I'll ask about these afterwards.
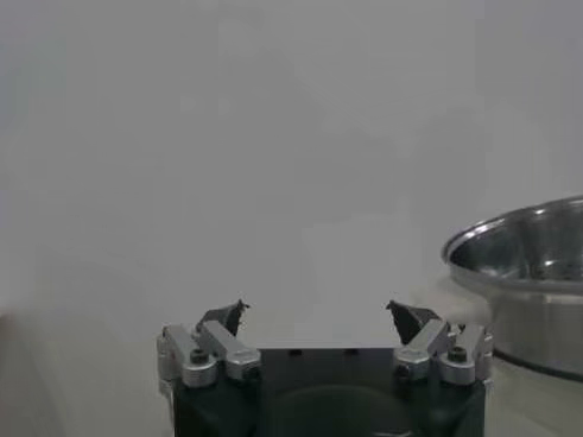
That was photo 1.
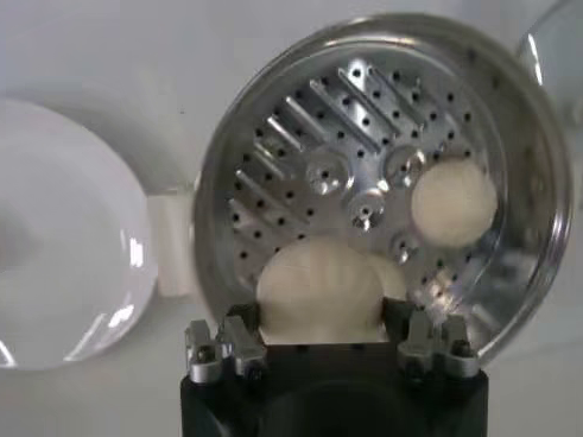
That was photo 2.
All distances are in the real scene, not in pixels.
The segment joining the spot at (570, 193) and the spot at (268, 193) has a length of 9.7 inches.
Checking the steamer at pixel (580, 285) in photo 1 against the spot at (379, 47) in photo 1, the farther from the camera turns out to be the spot at (379, 47) in photo 1.
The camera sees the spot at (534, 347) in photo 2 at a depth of 23.9 inches.
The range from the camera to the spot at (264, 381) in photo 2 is 5.8 inches.
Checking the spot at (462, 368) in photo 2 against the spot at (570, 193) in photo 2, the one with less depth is the spot at (462, 368) in photo 2.
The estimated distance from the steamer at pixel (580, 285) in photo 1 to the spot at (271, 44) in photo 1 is 20.6 inches.
